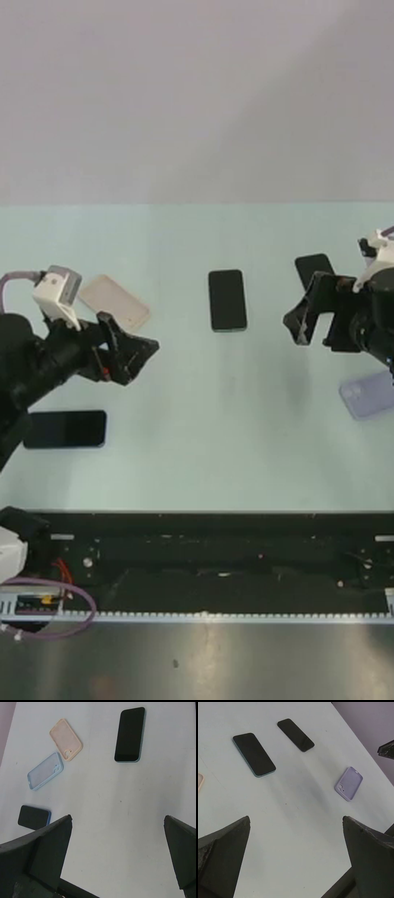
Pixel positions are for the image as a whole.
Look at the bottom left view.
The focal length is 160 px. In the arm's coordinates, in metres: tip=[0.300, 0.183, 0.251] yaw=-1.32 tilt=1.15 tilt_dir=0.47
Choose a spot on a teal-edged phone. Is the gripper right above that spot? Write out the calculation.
Teal-edged phone: pixel (129, 735)
Where the gripper would land: (164, 828)
Gap right in the image ≈ -0.069 m
Gap up in the image ≈ 0.241 m
Image right, in the arm's axes = (cos(yaw), sin(yaw)) = (cos(-1.32), sin(-1.32)) = (0.248, -0.969)
Image up, in the arm's axes = (-sin(yaw), cos(yaw)) = (0.969, 0.248)
Move = gap right * image right + gap up * image up = -0.069 * (0.248, -0.969) + 0.241 * (0.969, 0.248) = (0.216, 0.127) m
Target = tip + move = (0.300, 0.183) + (0.216, 0.127) = (0.516, 0.310) m
Distance to move = sqrt(0.216^2 + 0.127^2) = 0.251 m
Lined up (within 0.02 m)? 0.251 >= 0.02, so no
